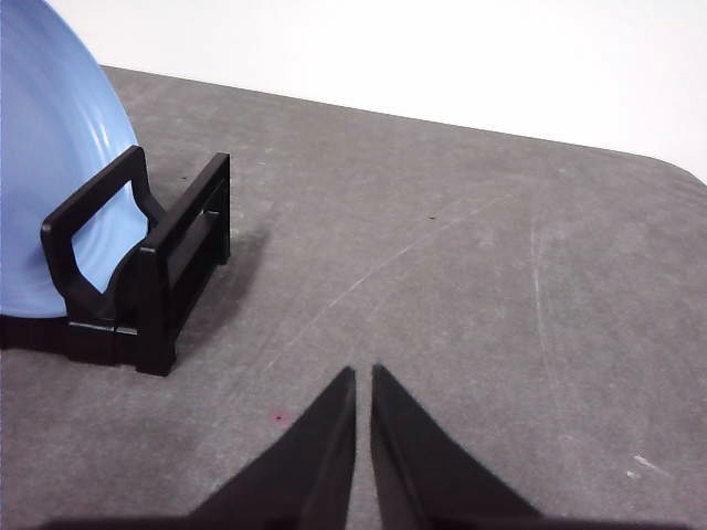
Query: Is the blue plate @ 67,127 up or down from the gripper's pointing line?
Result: For pointing at the blue plate @ 67,127, the required vertical shift in the gripper frame is up.
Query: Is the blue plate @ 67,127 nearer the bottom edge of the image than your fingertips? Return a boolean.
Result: False.
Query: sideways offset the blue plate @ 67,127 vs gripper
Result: 19.0 centimeters to the left to line up with the blue plate @ 67,127.
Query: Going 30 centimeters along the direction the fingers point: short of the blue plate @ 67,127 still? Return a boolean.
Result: False
